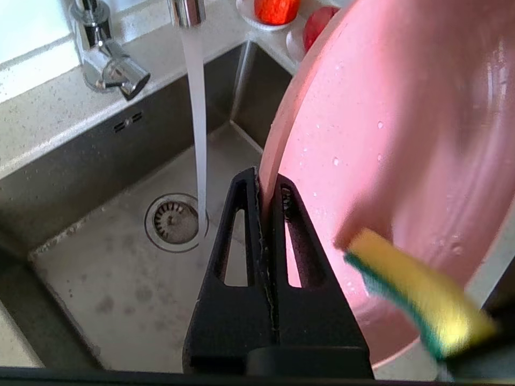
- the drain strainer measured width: 4 in
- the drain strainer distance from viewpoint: 26 in
